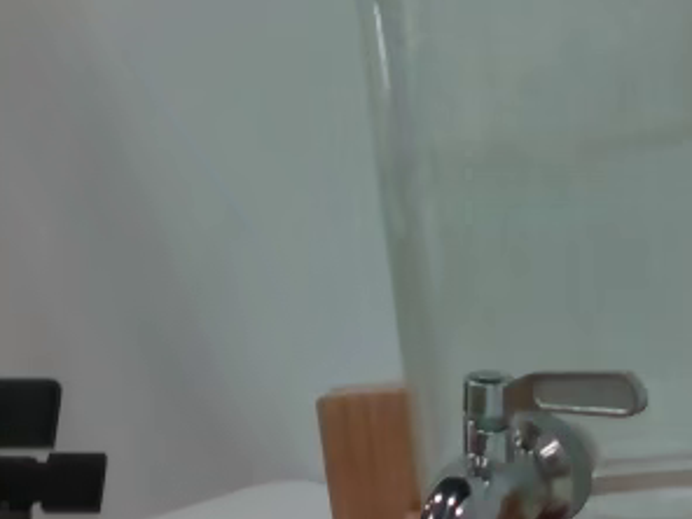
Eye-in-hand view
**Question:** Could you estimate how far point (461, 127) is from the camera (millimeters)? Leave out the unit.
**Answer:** 391

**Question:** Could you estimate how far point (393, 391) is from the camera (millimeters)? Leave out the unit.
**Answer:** 456

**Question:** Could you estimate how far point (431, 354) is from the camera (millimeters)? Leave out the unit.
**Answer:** 411

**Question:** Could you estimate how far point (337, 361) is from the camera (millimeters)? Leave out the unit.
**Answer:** 827

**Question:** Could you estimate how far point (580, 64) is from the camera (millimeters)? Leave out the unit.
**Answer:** 374

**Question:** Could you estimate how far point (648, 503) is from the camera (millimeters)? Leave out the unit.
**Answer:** 389

